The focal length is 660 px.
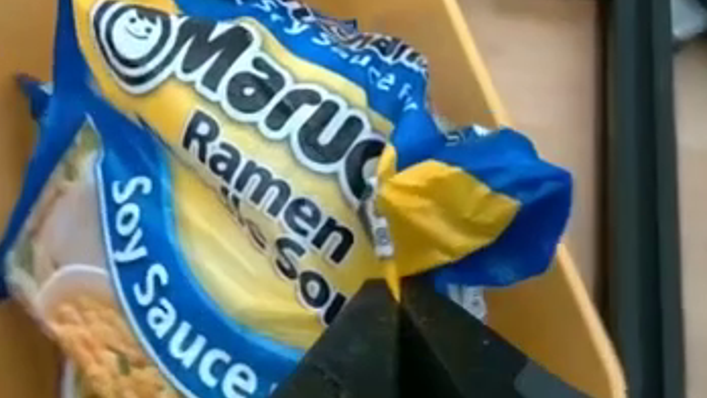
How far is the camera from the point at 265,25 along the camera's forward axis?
130 millimetres

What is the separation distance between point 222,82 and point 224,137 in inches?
0.44

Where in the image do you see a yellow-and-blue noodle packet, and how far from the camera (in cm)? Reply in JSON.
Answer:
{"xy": [220, 169], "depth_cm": 12.1}

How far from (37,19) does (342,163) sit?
14.0cm

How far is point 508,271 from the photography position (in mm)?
115

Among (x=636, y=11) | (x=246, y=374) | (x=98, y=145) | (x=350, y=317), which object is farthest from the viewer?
(x=636, y=11)

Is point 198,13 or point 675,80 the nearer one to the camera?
point 198,13

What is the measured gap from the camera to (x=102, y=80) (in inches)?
5.15

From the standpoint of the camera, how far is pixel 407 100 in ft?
0.402

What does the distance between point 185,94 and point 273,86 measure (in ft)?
0.056

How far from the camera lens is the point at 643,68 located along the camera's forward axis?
22.8cm

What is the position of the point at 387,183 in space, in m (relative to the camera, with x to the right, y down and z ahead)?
(0.005, -0.003, 0.108)

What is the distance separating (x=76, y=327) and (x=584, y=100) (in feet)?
0.612

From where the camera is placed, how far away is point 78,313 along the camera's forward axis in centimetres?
13.4

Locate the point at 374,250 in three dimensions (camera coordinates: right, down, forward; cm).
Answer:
(0.3, 0.9, 11.0)

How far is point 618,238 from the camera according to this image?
0.206 m

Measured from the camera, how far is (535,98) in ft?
0.787

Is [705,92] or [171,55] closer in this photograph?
[171,55]
